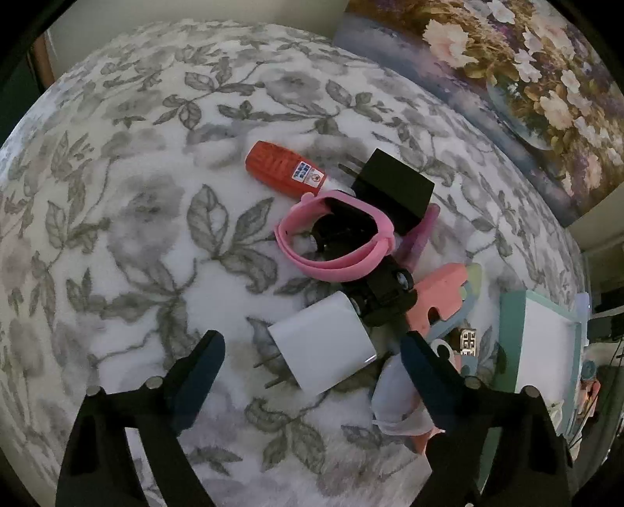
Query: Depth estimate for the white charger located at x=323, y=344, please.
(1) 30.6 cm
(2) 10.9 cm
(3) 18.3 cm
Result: 2
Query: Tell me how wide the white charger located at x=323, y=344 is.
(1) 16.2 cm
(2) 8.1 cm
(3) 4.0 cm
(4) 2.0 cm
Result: 3
